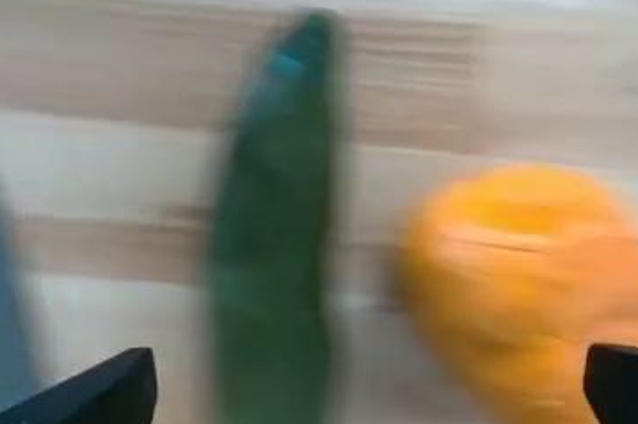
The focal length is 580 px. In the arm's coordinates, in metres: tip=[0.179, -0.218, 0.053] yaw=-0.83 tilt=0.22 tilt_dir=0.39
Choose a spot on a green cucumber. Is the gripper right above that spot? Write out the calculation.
Green cucumber: pixel (272, 254)
Going straight down, the gripper lands at: (338, 300)
Gap right in the image ≈ -0.019 m
Gap up in the image ≈ 0.018 m
Image right, in the arm's axes = (cos(yaw), sin(yaw)) = (cos(-0.83), sin(-0.83)) = (0.675, -0.738)
Image up, in the arm's axes = (-sin(yaw), cos(yaw)) = (0.738, 0.675)
Move = gap right · image right + gap up · image up = -0.019 · (0.675, -0.738) + 0.018 · (0.738, 0.675) = (0.000, 0.026) m
New position = tip + move = (0.179, -0.218) + (0.000, 0.026) = (0.179, -0.192) m
Distance to move = √(0.000² + 0.026²) = 0.026 m
Lined up (within 0.02 m)? 0.026 ≥ 0.02, so no
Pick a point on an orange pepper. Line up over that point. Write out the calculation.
Orange pepper: pixel (541, 321)
Going straight down, the gripper lands at: (338, 300)
Gap right in the image ≈ 0.039 m
Gap up in the image ≈ 0.005 m, ignoring height (the point only appears below the landing spot because of the viewpoint)
Image right, in the arm's axes = (cos(yaw), sin(yaw)) = (cos(-0.83), sin(-0.83)) = (0.675, -0.738)
Image up, in the arm's axes = (-sin(yaw), cos(yaw)) = (0.738, 0.675)
Move = gap right · image right + gap up · image up = 0.039 · (0.675, -0.738) + 0.005 · (0.738, 0.675) = (0.030, -0.025) m
New position = tip + move = (0.179, -0.218) + (0.030, -0.025) = (0.209, -0.243) m
Distance to move = √(0.030² + (-0.025)²) = 0.039 m
Lined up to begin with (within 0.02 m)? 0.039 ≥ 0.02, so no
